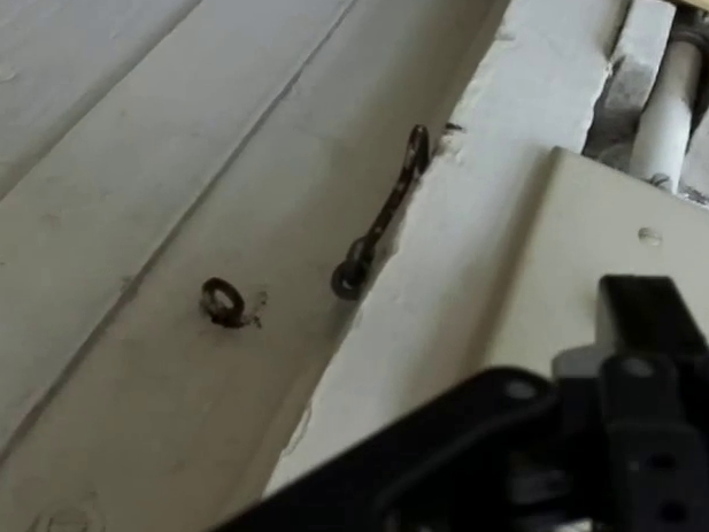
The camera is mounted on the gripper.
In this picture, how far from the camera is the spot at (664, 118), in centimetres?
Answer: ~29.0 cm.
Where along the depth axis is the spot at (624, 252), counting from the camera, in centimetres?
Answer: ~22.6 cm.
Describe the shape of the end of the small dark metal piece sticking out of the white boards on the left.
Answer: It is a rounded loop, like a ring.
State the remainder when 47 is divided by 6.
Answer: Five
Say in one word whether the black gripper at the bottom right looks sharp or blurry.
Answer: Blurry
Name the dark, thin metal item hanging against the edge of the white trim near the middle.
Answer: A metal latch hook
